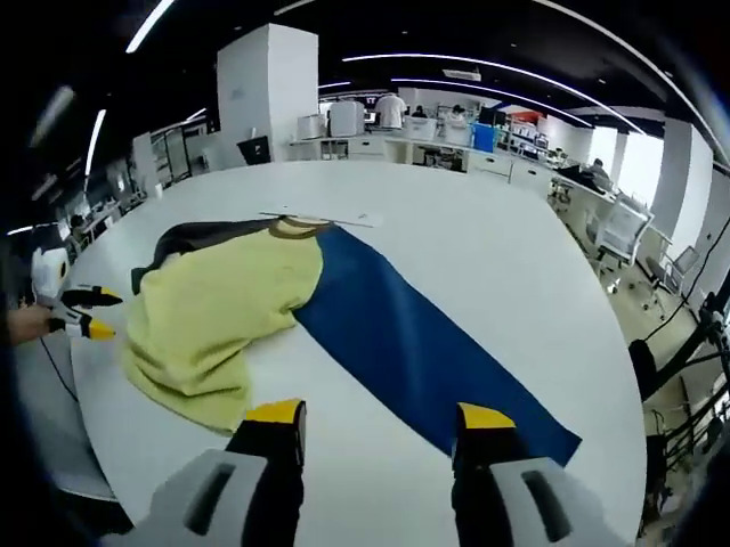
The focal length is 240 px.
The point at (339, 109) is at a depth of 1.78 metres.
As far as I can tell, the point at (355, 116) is 1.81 metres from the camera.
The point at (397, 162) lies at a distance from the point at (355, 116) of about 0.71 metres.
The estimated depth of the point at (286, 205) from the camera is 0.52 metres.
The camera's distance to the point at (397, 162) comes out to 2.33 metres.
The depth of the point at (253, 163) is 2.06 metres.
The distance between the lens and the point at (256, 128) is 1.97 metres.
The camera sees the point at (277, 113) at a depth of 1.93 metres.
